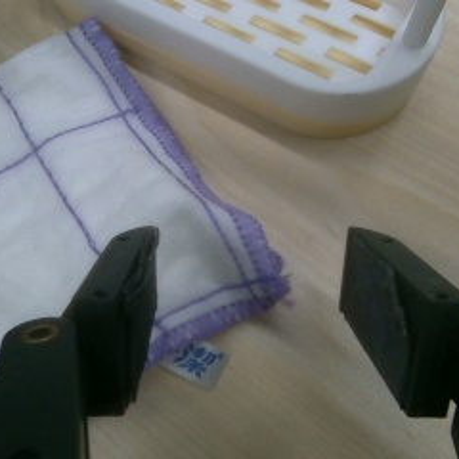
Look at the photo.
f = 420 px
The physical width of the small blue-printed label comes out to 1.4 centimeters.
